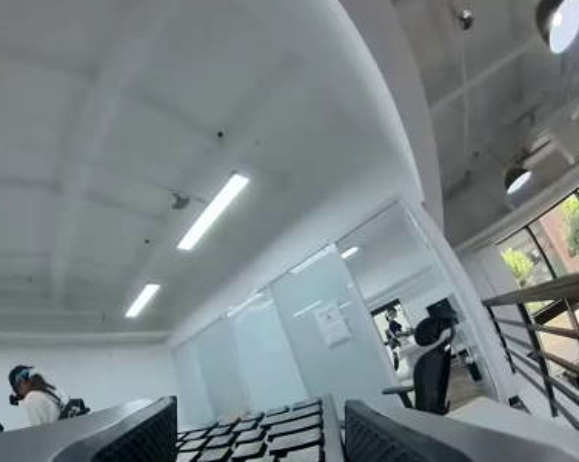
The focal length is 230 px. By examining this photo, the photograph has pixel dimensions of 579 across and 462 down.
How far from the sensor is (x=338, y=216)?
2764 millimetres

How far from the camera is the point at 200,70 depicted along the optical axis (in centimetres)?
139.0

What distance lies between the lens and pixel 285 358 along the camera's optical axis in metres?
2.538

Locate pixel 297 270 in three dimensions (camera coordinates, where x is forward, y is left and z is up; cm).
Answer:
(278.5, -10.7, -46.6)

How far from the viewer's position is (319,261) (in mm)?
2707

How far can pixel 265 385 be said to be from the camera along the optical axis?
250.6 cm

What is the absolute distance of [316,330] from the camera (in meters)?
2.461

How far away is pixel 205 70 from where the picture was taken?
4.606 ft

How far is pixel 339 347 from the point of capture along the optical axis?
2.289 metres

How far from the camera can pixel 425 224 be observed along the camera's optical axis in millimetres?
2359
